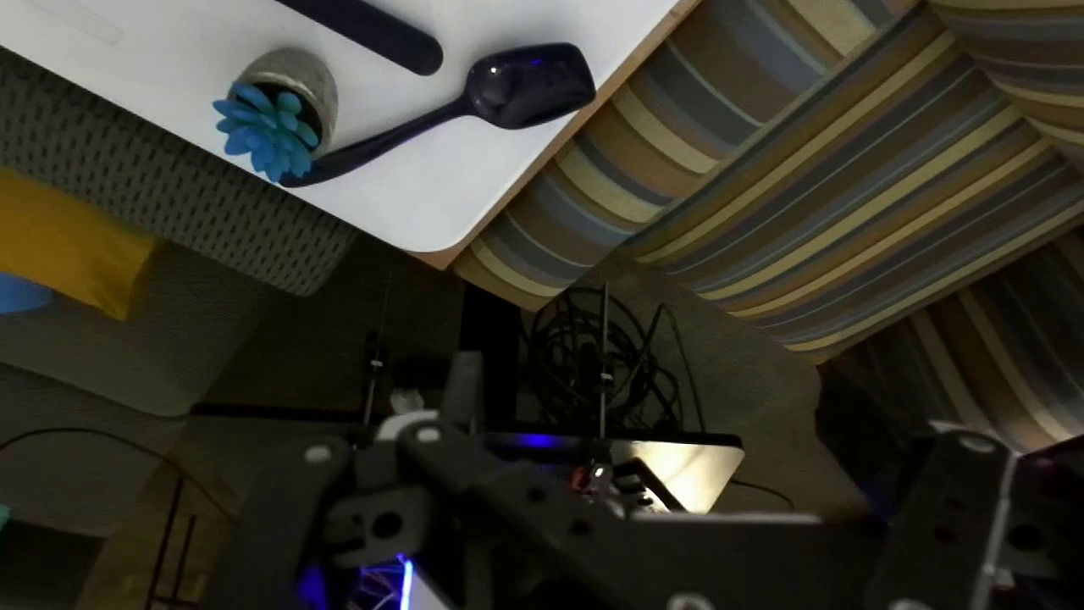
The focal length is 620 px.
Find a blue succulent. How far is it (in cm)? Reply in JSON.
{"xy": [261, 125], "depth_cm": 35.7}
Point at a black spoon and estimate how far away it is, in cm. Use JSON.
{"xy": [528, 85], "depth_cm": 37.8}
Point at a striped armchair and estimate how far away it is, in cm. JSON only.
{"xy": [826, 162], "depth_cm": 71.8}
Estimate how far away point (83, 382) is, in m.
1.134
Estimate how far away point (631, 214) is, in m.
0.553
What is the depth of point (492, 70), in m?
0.377
